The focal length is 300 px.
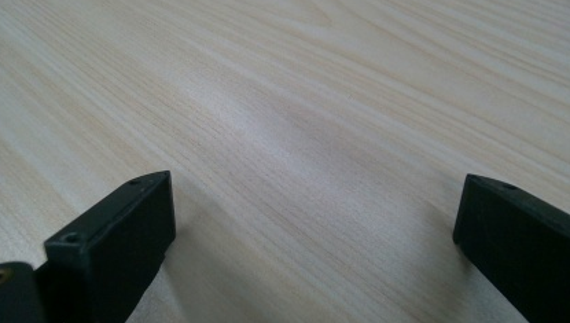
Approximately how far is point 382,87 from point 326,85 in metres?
0.024

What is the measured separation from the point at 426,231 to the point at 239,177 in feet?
0.222

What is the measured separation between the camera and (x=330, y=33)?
0.468ft

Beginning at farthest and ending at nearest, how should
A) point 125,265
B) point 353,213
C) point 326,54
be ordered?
1. point 326,54
2. point 353,213
3. point 125,265

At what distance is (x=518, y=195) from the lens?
69 millimetres

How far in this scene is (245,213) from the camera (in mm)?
104

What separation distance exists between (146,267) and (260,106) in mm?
76

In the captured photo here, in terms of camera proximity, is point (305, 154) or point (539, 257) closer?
point (539, 257)

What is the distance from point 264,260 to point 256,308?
14mm

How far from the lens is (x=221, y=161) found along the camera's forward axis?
0.113m

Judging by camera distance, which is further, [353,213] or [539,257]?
[353,213]

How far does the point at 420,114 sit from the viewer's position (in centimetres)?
12.2

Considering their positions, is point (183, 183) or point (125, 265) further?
point (183, 183)

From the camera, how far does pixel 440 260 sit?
0.097 meters

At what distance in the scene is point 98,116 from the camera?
0.122 m

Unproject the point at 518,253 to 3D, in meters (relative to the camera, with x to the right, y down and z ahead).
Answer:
(0.051, 0.020, 0.065)

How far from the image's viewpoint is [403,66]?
5.24 inches

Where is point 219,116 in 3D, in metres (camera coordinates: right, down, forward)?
(-0.027, -0.019, 0.122)

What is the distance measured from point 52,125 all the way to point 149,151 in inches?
1.73

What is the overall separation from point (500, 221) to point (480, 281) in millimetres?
37

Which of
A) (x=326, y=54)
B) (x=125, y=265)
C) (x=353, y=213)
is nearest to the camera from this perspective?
(x=125, y=265)

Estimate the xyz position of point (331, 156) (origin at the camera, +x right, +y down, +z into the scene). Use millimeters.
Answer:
(18, -2, 114)

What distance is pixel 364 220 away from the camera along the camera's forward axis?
0.337 ft
